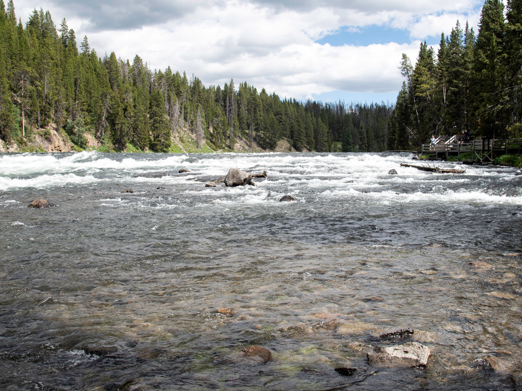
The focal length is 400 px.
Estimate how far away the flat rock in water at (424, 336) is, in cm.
510.5
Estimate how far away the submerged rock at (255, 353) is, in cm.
470.3
